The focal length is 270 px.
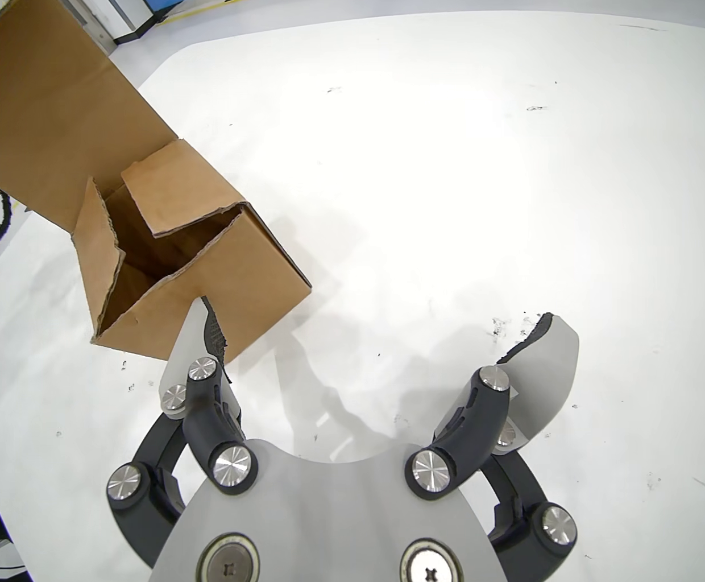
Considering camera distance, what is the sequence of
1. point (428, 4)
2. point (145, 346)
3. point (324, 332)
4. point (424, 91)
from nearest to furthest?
point (145, 346)
point (324, 332)
point (424, 91)
point (428, 4)

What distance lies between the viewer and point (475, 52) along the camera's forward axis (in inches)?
9.09

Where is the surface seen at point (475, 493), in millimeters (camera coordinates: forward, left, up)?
(116, -51, -87)

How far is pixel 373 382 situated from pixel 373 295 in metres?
0.049

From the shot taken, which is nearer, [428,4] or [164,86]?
[164,86]

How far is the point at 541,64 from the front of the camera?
20.8cm

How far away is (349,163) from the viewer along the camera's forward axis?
213 mm

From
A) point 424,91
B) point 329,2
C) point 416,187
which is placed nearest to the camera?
point 416,187

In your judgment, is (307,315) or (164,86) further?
(164,86)

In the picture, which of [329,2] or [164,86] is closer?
[164,86]

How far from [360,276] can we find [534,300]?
0.096 meters

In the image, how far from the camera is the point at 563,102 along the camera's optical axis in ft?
0.616

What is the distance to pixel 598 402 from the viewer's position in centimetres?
11.9

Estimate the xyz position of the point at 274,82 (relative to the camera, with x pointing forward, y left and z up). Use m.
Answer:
(0.292, 0.091, 0.232)

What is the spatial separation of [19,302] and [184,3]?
420.1 centimetres

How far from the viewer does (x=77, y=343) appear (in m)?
0.209

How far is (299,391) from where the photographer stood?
152 millimetres

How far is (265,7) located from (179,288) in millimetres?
3062

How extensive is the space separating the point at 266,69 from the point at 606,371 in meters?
0.417

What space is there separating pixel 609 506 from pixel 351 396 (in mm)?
118

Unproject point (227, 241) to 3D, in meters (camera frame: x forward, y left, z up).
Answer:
(0.116, 0.057, 0.020)

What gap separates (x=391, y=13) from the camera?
1.511 meters

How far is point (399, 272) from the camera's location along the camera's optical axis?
16.6 centimetres
